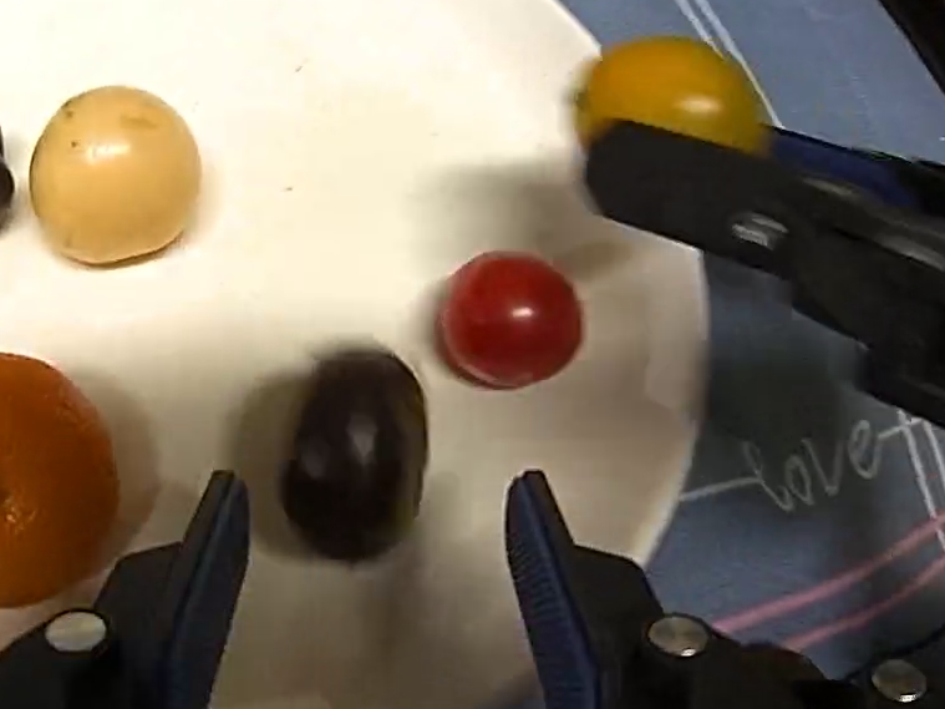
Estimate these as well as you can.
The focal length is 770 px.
From the camera's view, to reach the citrus at <671, 87>, which way must the blurred dark fruit at <354, 457> travel horizontally? -> Right.
is the blurred dark fruit at <354, 457> narrow enough for a gripper opening of 10 millimetres? Yes or no? -> No.
Measured from the citrus at <671, 87>, is the blurred dark fruit at <354, 457> up or down in the camera frame? -> Down.
